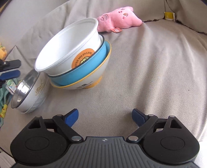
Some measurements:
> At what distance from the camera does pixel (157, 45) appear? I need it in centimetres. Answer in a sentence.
From the lens, pixel (157, 45) is about 23.0 centimetres away.
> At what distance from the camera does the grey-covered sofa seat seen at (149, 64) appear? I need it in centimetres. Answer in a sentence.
From the lens, the grey-covered sofa seat seen at (149, 64) is about 19.9 centimetres away.
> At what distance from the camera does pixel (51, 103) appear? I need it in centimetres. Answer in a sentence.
From the lens, pixel (51, 103) is about 24.1 centimetres away.
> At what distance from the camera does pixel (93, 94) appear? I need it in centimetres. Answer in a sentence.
From the lens, pixel (93, 94) is about 20.7 centimetres away.
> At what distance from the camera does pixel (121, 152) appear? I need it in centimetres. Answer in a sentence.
From the lens, pixel (121, 152) is about 4.4 centimetres away.
